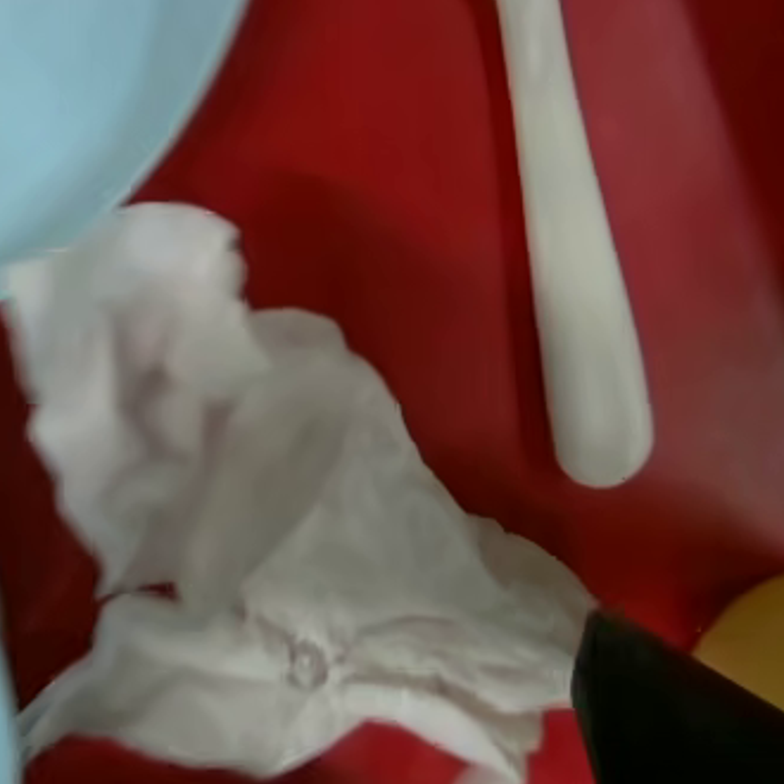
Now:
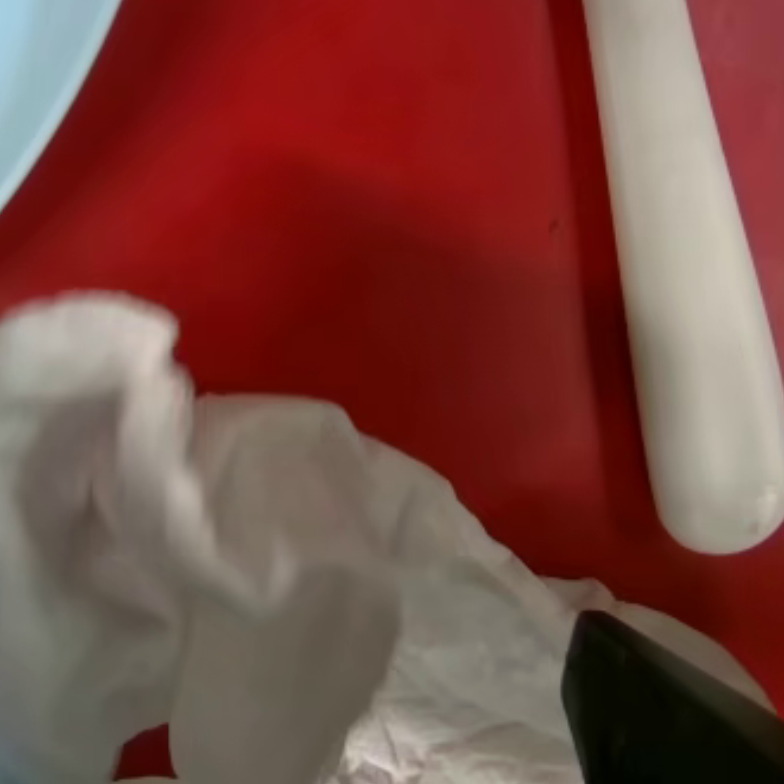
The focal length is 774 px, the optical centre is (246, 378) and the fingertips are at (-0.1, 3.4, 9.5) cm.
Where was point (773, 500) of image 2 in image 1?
[635, 449]
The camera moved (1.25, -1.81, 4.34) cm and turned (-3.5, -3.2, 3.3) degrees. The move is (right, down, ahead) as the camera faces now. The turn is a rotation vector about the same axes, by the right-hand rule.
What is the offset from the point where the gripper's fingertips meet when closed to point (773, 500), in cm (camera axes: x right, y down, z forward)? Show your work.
Match in image 1: (635, 449)
Lens distortion: small
With the camera's turn undone = (635, 449) rotated by (3.5, 3.2, -3.3) degrees = (692, 379)
Disparity in y = 379 - 500 = -121 px
Pixels from centre = 379 - 378 = 1 px
Depth = (focal length * move down - pixels from centre * move ahead) / disparity = (774 * (-1.81) - 1 * 4.34) / (-121) = (-1400.94 - 4.34) / (-121) = -1405.28 / (-121) = 11.6 cm
Right of the camera = (x - centre x) * depth / focal length = (773 - 246) * 11.6 / 774 = 7.9 cm
Down from the camera = (y - centre y) * depth / focal length = (500 - 378) * 11.6 / 774 = 1.8 cm
Offset = (right, down, depth) - fingertips = (7.9, 1.8, 11.6) - (-0.1, 3.4, 9.5) = (8.0, -1.6, 2.1) cm
Between the fingers? no
